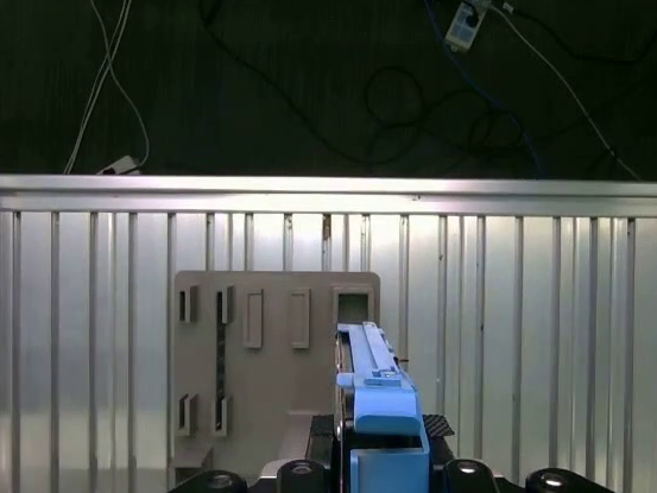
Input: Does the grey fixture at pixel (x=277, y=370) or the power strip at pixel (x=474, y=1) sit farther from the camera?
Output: power strip
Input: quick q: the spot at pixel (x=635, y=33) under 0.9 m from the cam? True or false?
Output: false
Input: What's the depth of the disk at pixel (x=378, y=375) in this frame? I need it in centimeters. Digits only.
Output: 14.9
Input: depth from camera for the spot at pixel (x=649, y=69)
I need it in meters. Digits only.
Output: 1.318
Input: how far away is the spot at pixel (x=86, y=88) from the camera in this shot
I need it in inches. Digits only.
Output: 53.2
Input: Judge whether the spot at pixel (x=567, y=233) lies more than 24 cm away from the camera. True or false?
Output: true
